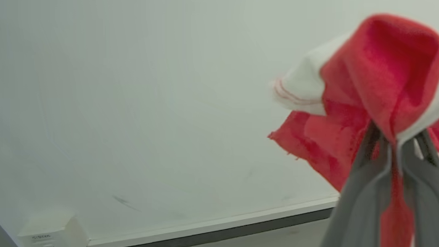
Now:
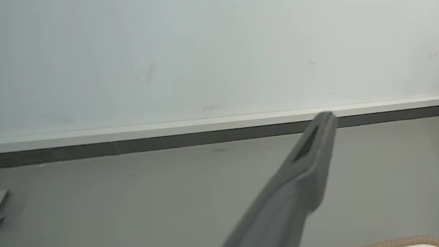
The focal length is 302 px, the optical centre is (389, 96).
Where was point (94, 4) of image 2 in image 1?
[215, 133]
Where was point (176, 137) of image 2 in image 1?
[260, 223]
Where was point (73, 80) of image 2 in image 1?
[193, 186]
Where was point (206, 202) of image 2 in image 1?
out of view
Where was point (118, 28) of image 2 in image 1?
[228, 147]
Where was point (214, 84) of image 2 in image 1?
[291, 179]
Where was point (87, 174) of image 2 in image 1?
out of view
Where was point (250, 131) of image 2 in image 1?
[316, 214]
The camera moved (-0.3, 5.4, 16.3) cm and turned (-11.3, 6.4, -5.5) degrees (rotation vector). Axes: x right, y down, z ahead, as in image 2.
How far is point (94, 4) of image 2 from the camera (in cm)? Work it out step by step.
In image 1: (215, 133)
Lens distortion: too large to triangulate
Depth: about 42.7 cm
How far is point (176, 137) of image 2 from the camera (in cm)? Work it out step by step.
In image 1: (260, 223)
Lens distortion: too large to triangulate
Depth: about 61.2 cm
